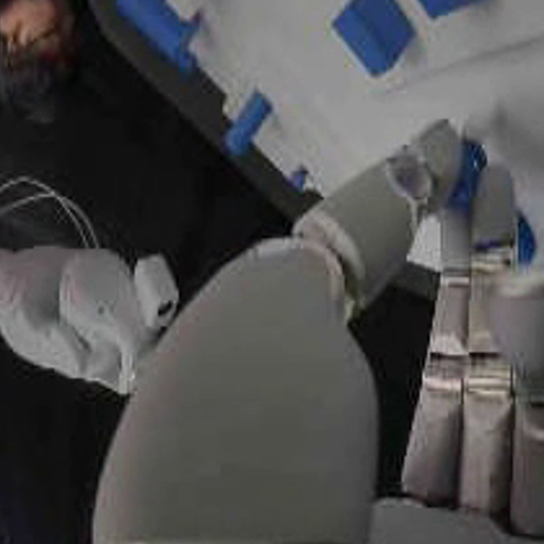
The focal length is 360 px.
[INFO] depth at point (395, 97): 15.1 centimetres.
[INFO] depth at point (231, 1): 19.4 centimetres.
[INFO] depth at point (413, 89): 13.7 centimetres.
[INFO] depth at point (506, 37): 7.6 centimetres.
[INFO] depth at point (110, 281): 34.0 centimetres.
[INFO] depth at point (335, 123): 21.6 centimetres.
